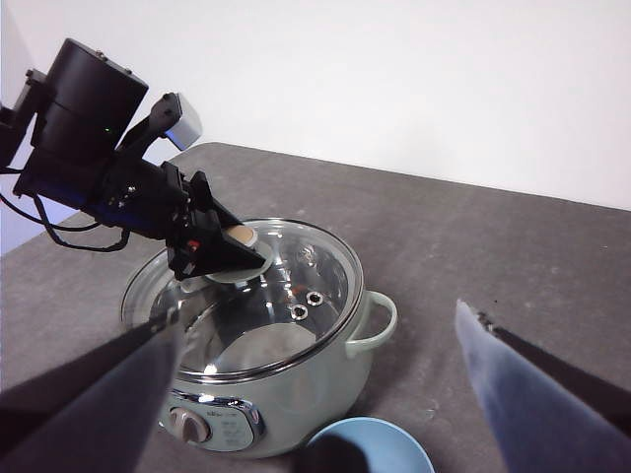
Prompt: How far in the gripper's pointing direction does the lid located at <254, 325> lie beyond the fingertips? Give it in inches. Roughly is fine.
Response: 14 inches

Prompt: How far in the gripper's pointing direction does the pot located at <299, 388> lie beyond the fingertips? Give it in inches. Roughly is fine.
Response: 8 inches

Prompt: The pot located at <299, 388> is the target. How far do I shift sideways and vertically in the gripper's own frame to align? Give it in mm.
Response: left 20 millimeters; down 188 millimeters

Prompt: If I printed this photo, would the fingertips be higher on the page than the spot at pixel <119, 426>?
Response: yes

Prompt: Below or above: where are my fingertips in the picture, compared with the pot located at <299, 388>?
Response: above

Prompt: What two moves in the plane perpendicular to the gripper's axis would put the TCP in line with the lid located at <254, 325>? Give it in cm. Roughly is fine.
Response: left 8 centimeters; down 23 centimeters

